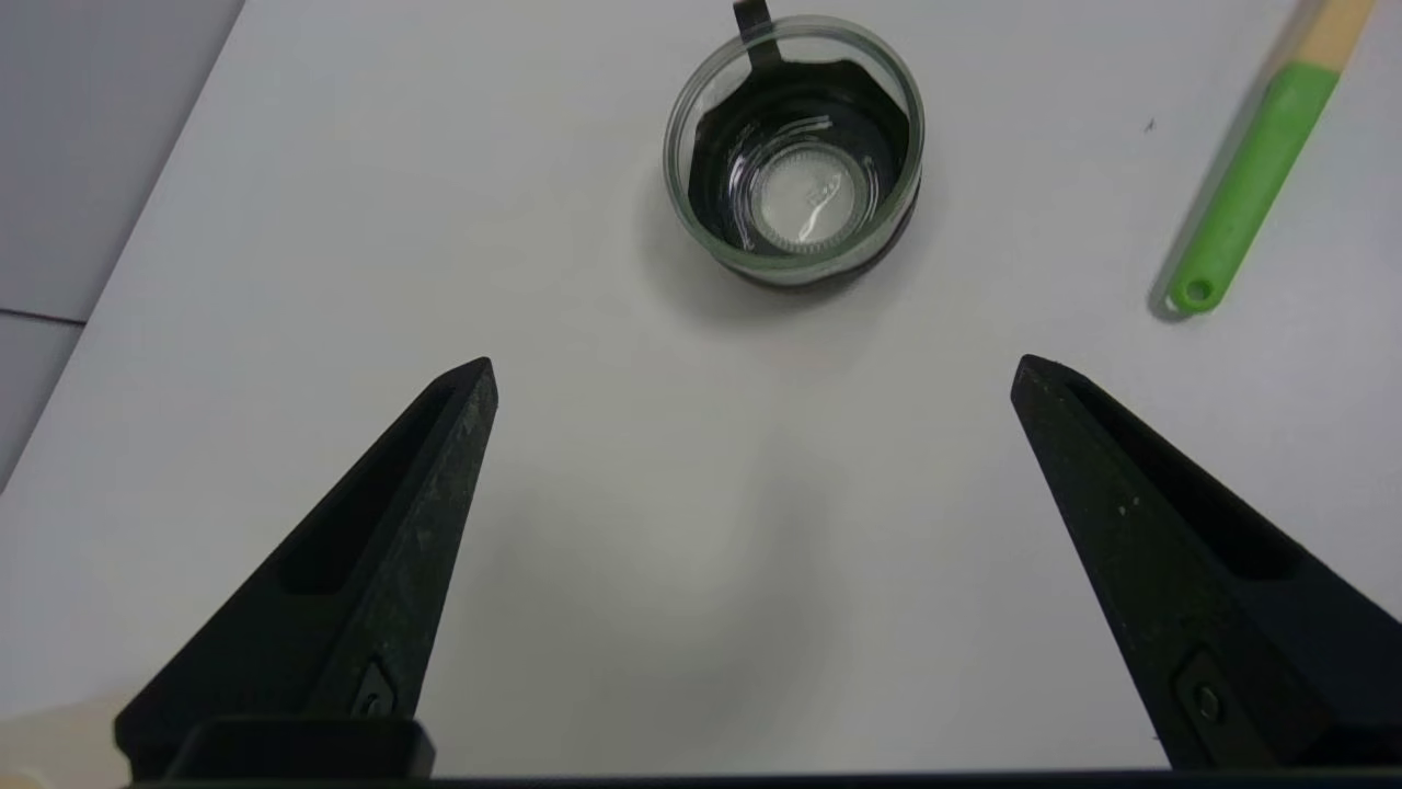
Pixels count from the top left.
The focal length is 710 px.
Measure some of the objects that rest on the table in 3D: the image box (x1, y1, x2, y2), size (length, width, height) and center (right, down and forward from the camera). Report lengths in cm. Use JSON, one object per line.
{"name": "glass cup", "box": [664, 16, 924, 287], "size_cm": [7.7, 7.5, 5.0], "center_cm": [3.3, -7.0, 23.2]}

